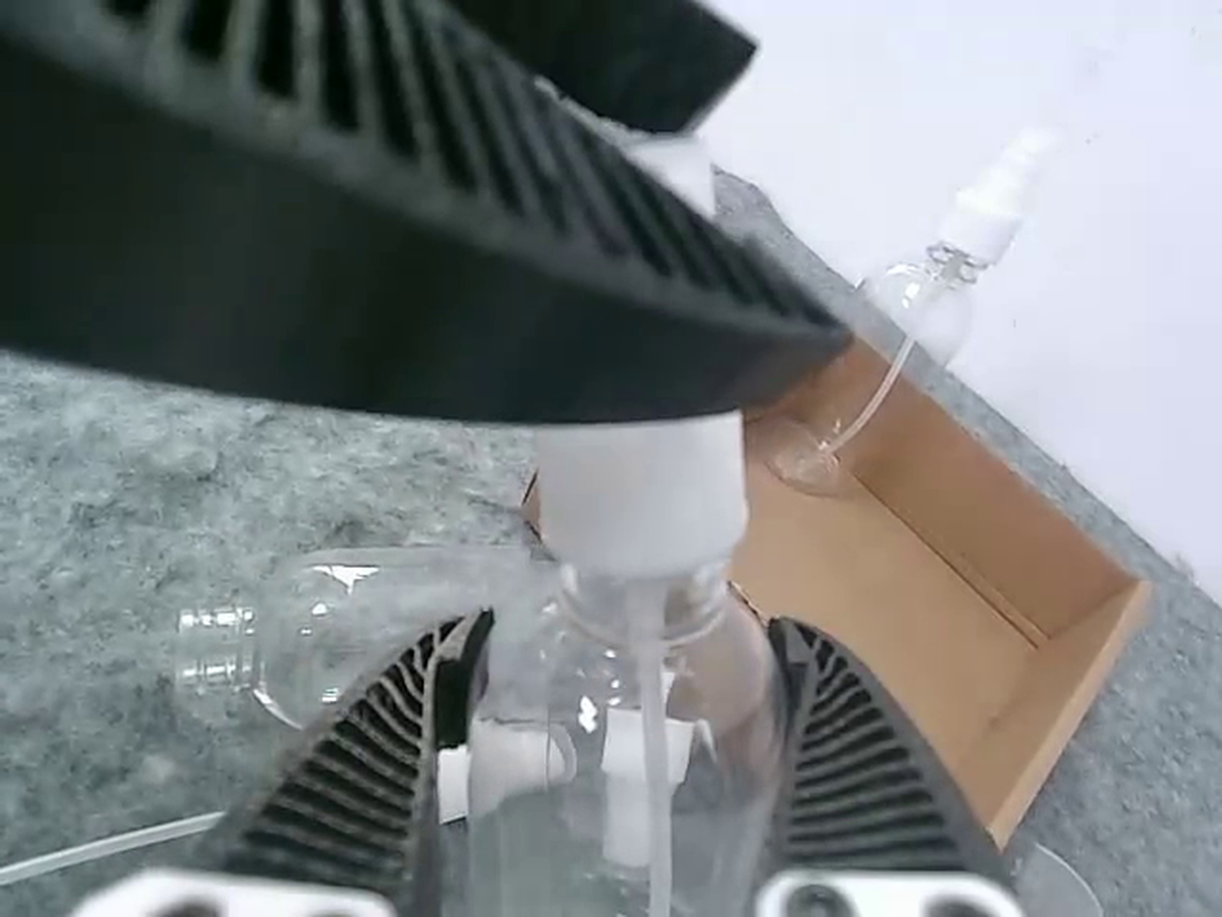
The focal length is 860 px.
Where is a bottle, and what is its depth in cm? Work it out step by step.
Location: (638, 686)
Edges: (484, 664), (776, 664)
Size in the image = 776 - 484 = 292 px
True size ≈ 4.0 cm
Distance from the camera = focal length · true size / size in the image = 860 · 4.0 / 292 = 11.8 cm
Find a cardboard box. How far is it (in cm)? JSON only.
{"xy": [948, 574], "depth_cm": 34.0}
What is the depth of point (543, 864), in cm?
11.9
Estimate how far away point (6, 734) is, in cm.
17.6
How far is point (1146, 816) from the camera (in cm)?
29.6
